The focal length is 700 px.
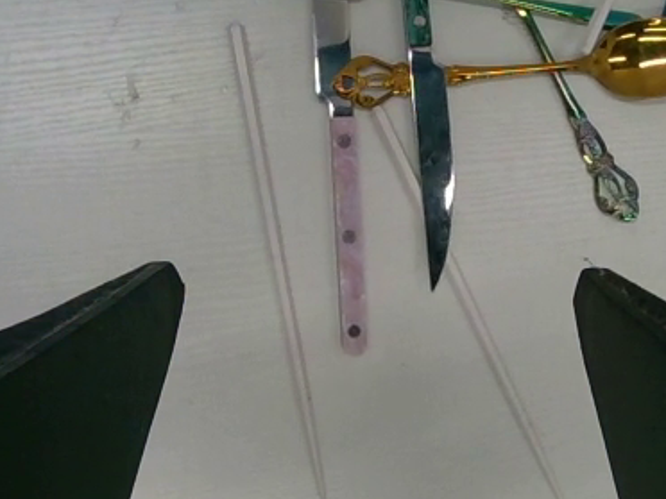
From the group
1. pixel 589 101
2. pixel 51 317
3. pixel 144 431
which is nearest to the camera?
pixel 51 317

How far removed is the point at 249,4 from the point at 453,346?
0.641 feet

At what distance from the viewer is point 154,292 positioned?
142 mm

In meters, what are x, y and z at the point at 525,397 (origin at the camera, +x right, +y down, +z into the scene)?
(0.101, 0.077, 0.363)

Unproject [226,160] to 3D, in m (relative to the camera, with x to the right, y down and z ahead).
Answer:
(-0.049, -0.042, 0.334)

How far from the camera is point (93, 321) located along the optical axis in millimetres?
115

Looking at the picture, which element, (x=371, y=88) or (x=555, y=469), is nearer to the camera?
(x=371, y=88)

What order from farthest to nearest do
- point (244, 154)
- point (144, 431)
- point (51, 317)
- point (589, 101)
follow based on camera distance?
point (589, 101), point (244, 154), point (144, 431), point (51, 317)

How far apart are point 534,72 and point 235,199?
165 millimetres

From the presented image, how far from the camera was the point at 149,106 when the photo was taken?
0.327m

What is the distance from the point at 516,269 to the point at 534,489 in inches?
4.59

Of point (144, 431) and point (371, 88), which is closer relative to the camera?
point (144, 431)

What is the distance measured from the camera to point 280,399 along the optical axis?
34.5cm

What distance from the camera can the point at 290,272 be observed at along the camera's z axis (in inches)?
13.45

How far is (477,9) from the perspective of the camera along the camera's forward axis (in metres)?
0.346

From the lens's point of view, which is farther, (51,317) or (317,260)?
(317,260)

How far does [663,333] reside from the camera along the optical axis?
3.95 inches

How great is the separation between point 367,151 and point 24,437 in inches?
10.38

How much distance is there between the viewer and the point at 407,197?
347mm

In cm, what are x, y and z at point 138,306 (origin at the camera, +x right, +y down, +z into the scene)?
(-3.5, 1.0, 13.3)

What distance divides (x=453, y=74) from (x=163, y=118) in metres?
0.141

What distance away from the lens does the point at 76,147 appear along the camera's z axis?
0.325 m
